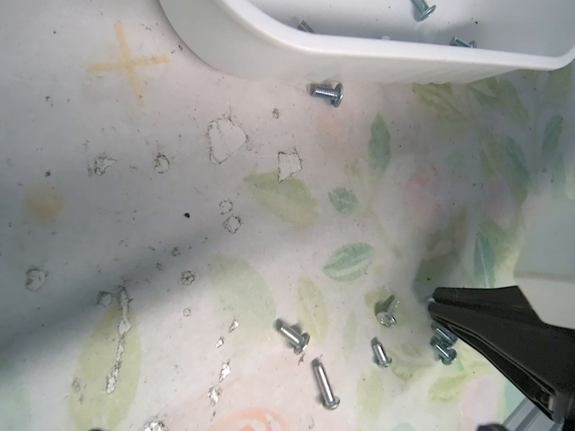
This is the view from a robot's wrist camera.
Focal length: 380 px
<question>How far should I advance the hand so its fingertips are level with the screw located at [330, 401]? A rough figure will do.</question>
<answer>0.08 m from the fingertips.</answer>
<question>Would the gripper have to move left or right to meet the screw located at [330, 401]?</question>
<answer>The screw located at [330, 401]? right.</answer>
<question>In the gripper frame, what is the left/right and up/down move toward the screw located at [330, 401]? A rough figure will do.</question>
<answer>You'd move 0.02 m to the right and 0.09 m down.</answer>
